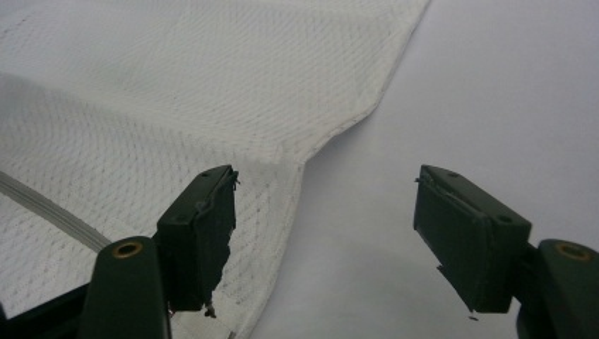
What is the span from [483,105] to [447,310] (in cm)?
12.2

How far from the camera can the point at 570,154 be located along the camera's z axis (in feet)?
0.532

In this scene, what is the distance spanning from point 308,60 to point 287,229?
131mm

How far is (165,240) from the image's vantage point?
6.9cm

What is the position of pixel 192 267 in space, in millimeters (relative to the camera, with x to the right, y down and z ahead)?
(-24, 22, 70)

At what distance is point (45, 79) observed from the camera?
25.9 cm

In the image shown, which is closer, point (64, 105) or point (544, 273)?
point (544, 273)

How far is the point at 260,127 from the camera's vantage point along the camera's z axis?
7.92 inches

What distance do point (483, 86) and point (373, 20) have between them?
0.316ft

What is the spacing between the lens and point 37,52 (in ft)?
0.916

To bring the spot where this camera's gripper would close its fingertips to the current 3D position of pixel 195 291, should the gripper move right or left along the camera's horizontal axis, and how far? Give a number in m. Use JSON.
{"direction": "left", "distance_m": 0.033}

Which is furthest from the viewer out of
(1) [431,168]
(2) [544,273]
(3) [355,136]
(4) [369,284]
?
(3) [355,136]

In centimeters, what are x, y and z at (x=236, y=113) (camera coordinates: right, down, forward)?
(-4.2, -3.9, 21.1)

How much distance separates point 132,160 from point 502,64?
25.0cm

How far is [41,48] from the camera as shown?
28.2 cm

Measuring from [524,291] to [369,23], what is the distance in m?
0.218

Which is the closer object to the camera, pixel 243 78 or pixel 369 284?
pixel 369 284

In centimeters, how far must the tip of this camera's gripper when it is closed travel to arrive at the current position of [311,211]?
5.9

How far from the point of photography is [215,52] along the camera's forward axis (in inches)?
9.69

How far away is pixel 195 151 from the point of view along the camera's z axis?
19.3 cm

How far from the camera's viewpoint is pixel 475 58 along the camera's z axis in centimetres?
20.3

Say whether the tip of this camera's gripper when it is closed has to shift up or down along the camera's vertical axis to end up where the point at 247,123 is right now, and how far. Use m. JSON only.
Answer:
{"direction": "up", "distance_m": 0.039}

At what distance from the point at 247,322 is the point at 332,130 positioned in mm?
113

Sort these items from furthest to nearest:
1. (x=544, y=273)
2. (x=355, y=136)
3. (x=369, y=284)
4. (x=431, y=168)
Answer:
(x=355, y=136) → (x=369, y=284) → (x=431, y=168) → (x=544, y=273)

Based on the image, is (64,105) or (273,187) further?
(64,105)

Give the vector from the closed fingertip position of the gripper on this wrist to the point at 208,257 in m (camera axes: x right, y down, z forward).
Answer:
(-0.031, 0.014, -0.036)

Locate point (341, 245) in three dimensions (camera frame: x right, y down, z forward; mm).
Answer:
(22, 38, 158)
